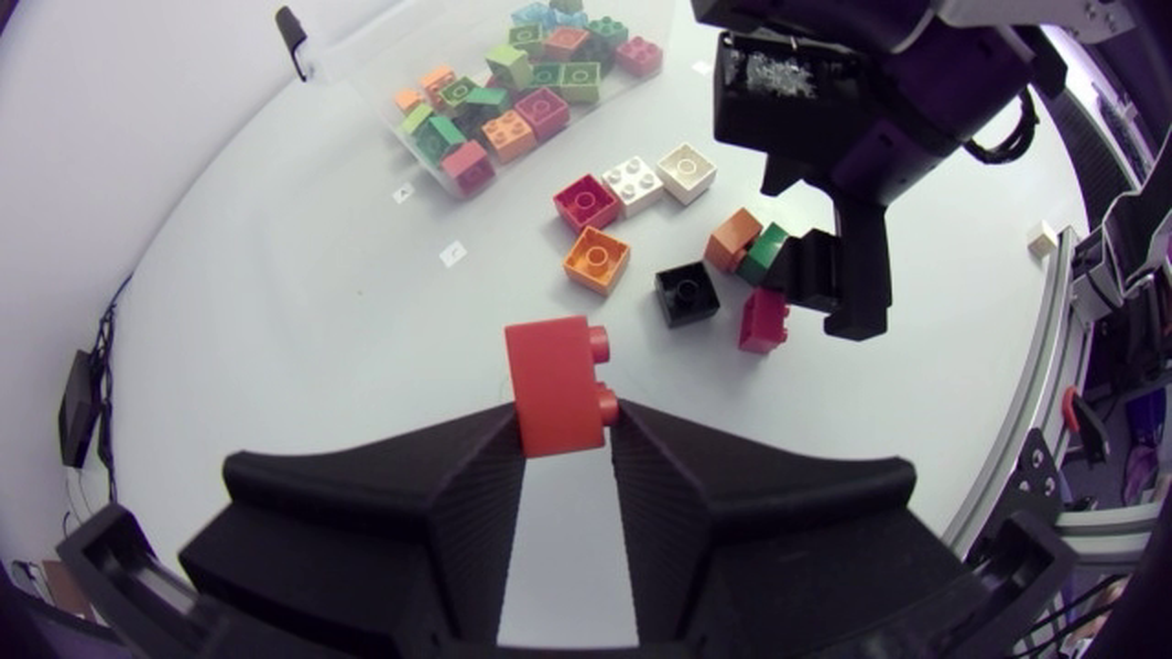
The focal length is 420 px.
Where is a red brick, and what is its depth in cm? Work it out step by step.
Pixel: (557, 383)
Edge pixels: (553, 319), (572, 452)
Span in the image = sqrt((572 - 553)^2 + (452 - 319)^2) = 134 px
Physical span: about 3.1 cm
Depth = focal length * physical span / span in the image = 420 * 3.1 / 134 = 9.7 cm
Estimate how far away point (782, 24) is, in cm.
8.2
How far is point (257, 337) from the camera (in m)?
0.305
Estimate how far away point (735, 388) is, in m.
0.239
